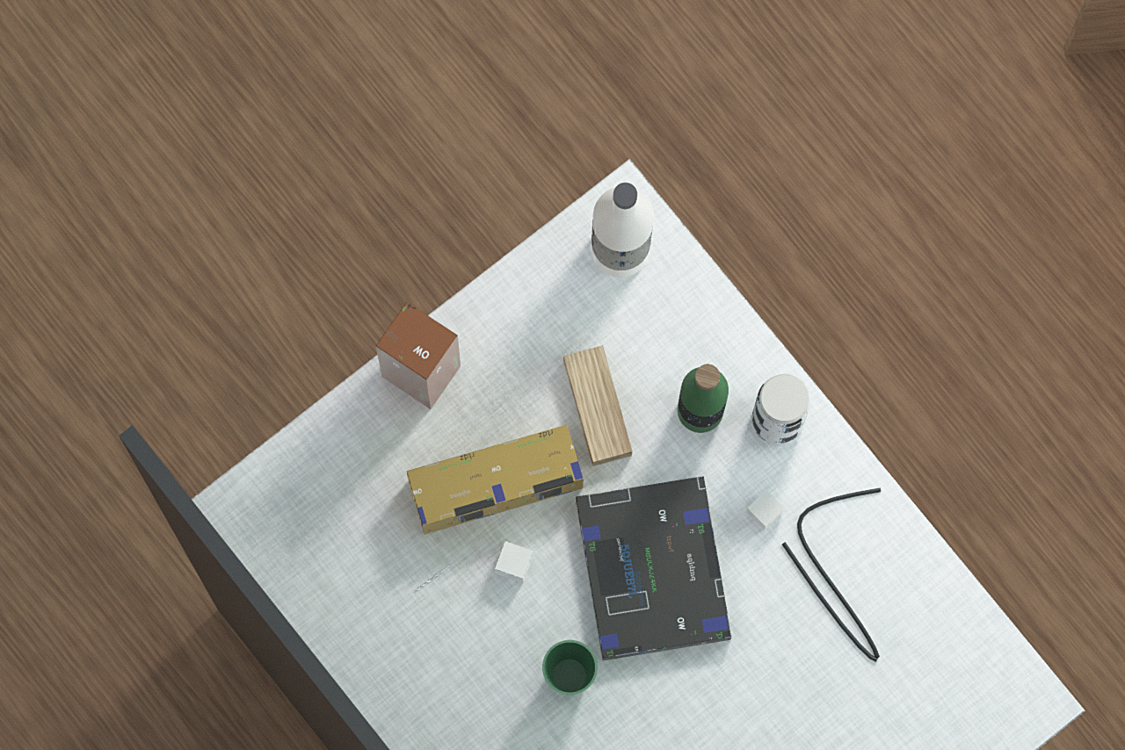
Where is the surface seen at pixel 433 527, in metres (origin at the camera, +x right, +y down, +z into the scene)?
(-0.163, 0.193, 5.199)

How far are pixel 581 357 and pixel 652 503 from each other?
208 millimetres

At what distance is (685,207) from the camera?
627.5cm

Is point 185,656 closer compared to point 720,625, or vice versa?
point 720,625

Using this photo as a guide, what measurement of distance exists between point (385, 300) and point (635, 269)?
1.033 metres

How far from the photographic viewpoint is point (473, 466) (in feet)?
16.990

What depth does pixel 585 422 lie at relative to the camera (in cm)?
522.9

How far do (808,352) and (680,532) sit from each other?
1075 mm

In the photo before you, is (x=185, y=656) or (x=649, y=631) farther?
(x=185, y=656)

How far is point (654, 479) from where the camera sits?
5.250m

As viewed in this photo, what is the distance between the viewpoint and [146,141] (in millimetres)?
6290

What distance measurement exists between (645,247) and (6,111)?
1.482 meters

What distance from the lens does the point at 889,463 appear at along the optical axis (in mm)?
6202

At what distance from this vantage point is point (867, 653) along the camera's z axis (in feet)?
17.072

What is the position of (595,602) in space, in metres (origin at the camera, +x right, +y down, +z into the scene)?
(0.042, 0.287, 5.190)

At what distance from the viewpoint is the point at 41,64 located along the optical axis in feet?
20.708
